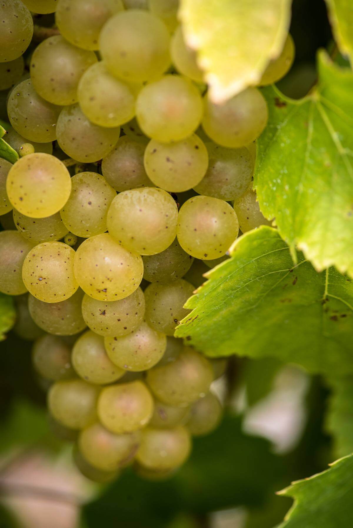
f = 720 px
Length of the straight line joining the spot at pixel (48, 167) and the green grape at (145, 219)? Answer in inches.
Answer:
0.9 in.
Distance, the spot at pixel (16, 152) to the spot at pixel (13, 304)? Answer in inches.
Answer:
2.0 in.
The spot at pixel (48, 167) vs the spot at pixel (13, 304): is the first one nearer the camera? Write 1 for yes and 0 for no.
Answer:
1
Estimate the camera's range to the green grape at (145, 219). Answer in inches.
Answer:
6.0 in.
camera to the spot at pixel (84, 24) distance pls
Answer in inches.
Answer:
5.7 in.
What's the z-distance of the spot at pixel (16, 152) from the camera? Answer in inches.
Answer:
6.2 in.
